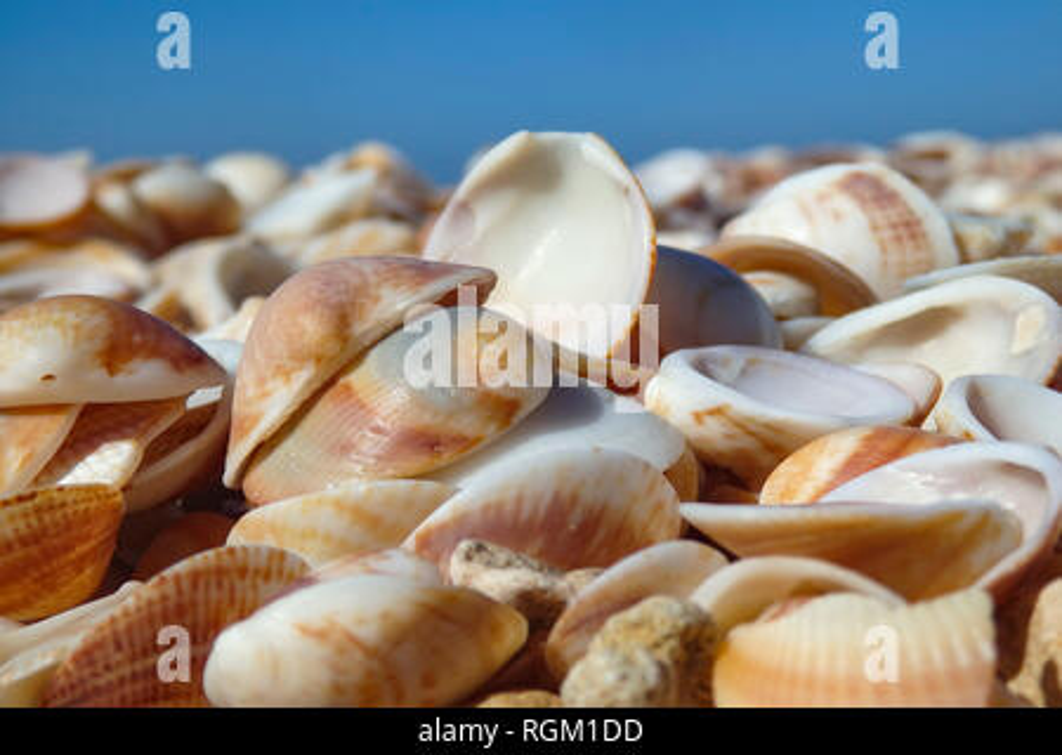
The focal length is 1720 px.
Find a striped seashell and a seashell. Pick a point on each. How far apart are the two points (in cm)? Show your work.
Striped seashell: at (171, 621), depth ≈ 14.6 cm
Seashell: at (872, 539), depth ≈ 14.5 cm
Gap in the image plane ≈ 6.0 cm
Depth gap = 14.6 − 14.5 = 0.1 cm
Distance = √(gap in the image plane² + depth gap²) = √(6.0² + 0.1²) = 6.0 cm
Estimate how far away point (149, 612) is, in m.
0.146
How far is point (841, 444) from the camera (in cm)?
16.8
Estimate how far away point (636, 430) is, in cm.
17.5
